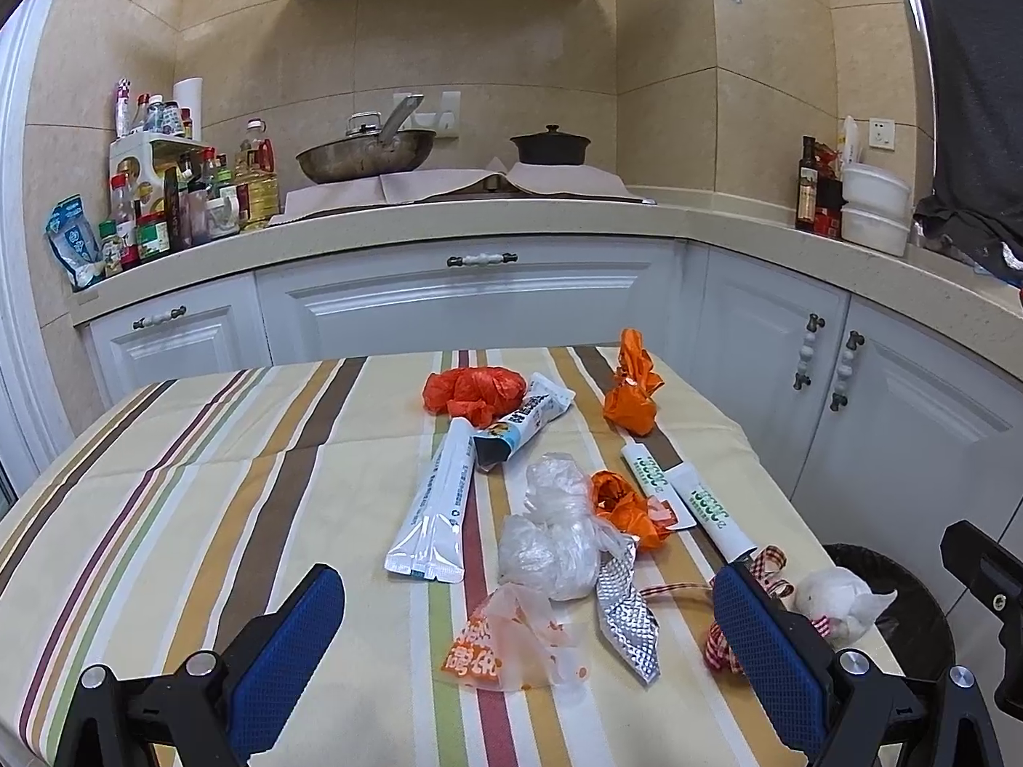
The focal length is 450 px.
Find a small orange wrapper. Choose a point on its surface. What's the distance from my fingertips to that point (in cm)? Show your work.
Where the fingertips would meet: pixel (529, 560), depth ≈ 13.1 cm
Small orange wrapper: pixel (627, 509), depth ≈ 23.8 cm
Forward = object depth - fingertip depth = 23.8 - 13.1 = 10.7 cm
Right of the fingertips ≈ 5.3 cm
Down from the fingertips ≈ 0.1 cm
Total distance = √(forward² + right² + down²) = √(10.7² + 5.3² + 0.1²) = 11.9 cm
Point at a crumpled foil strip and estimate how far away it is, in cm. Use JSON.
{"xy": [627, 621], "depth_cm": 19.9}
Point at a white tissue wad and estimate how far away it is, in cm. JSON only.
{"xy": [837, 600], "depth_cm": 17.0}
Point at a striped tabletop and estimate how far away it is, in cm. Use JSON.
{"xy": [165, 498], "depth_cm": 27.9}
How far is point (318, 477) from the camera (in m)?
0.311
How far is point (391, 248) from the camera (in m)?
0.654
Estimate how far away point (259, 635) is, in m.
0.076
